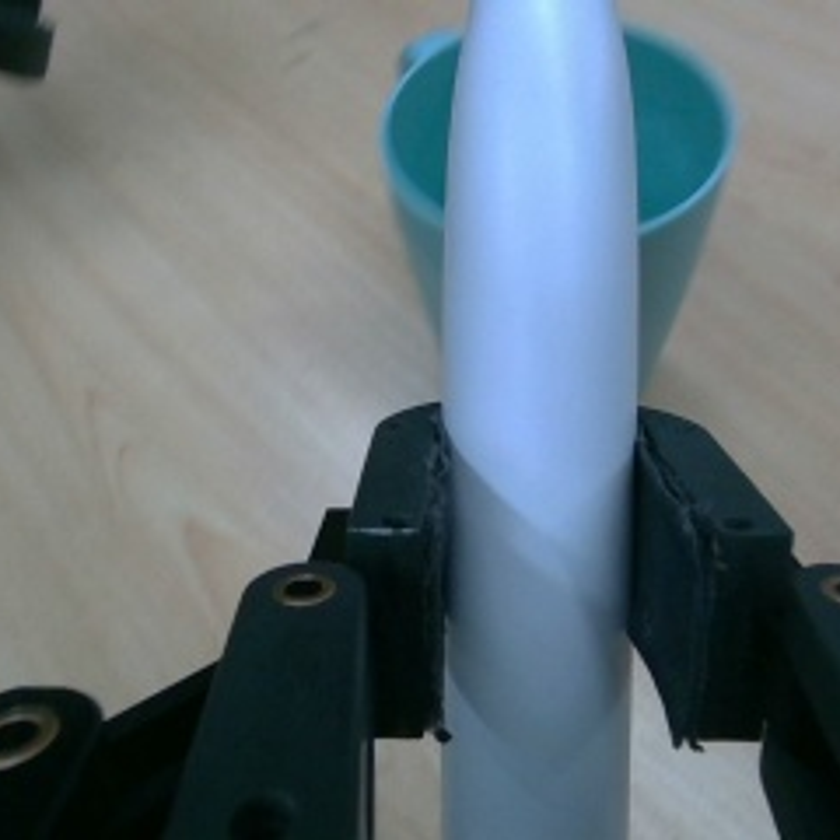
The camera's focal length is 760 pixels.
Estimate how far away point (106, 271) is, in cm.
30.7
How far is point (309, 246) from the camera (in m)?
0.306
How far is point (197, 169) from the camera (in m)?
0.336
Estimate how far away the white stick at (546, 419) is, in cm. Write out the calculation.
Physical span ≈ 2.2 cm
Opposite edges: (446, 419), (635, 419)
Span in pixels = 635 − 446 = 189 px
Distance from the camera = focal length × physical span / span in pixels = 760 × 2.2 / 189 = 8.8 cm
